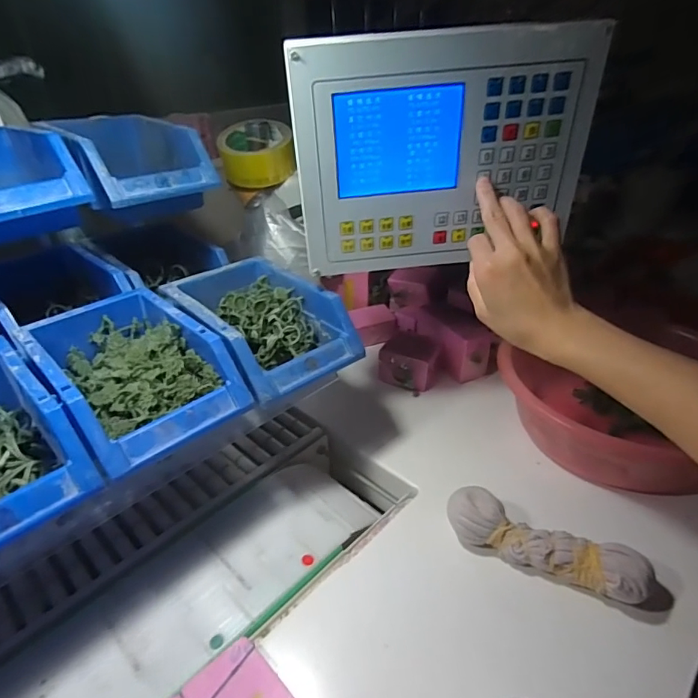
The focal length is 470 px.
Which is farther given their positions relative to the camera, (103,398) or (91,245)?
(91,245)

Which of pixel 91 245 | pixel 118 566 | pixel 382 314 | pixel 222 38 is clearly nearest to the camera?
pixel 118 566

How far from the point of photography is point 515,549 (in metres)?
0.397

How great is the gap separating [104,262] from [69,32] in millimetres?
537

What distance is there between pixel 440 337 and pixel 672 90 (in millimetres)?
1525

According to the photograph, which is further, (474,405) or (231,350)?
(474,405)

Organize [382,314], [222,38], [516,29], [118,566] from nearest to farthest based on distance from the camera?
1. [516,29]
2. [118,566]
3. [382,314]
4. [222,38]

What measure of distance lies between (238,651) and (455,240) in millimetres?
390

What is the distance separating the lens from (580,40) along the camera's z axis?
364 mm

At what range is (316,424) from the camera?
570 millimetres

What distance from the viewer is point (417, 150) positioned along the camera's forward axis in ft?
1.315

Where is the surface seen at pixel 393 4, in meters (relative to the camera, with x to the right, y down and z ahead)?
(0.123, -0.943, 1.329)

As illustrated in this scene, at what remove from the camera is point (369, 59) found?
365 mm

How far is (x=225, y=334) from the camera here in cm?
40.0

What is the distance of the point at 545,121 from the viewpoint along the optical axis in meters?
0.397

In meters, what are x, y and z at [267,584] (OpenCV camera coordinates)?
(-0.070, 0.201, 0.392)

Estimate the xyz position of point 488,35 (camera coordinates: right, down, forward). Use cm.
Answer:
(10.3, -23.2, 35.9)

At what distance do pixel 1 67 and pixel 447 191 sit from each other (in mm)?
458

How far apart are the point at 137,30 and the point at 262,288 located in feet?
2.075

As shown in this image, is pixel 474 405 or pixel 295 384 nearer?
pixel 295 384

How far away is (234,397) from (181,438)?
0.053 meters

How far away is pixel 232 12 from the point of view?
874mm

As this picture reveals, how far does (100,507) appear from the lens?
34.7 cm
